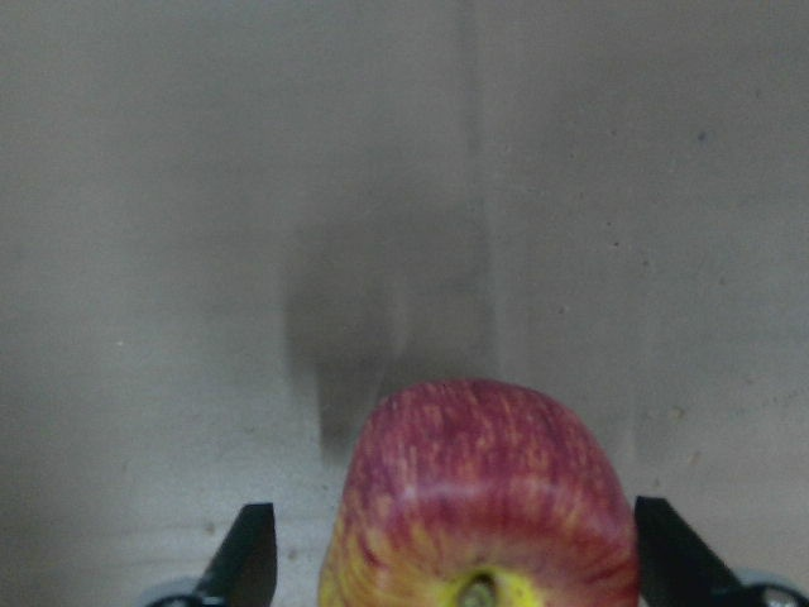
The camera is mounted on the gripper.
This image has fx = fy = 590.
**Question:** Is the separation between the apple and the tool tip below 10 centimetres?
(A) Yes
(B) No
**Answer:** (A)

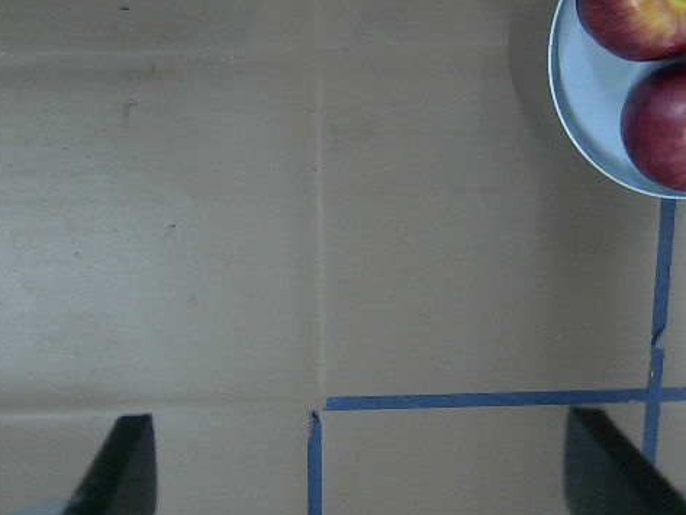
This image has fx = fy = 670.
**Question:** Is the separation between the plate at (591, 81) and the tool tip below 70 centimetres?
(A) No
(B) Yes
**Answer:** (B)

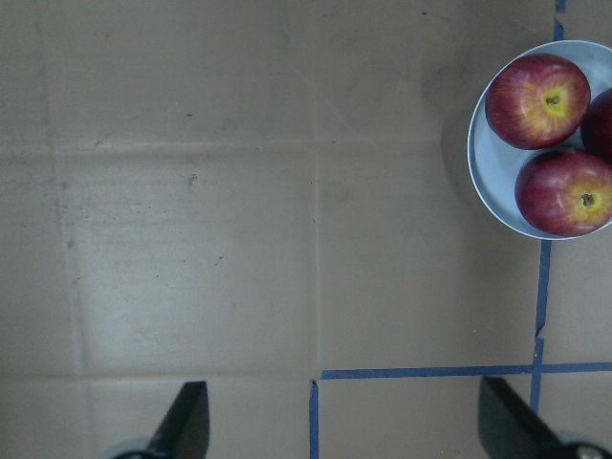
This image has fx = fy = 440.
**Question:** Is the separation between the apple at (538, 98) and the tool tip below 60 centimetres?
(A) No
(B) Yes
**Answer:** (B)

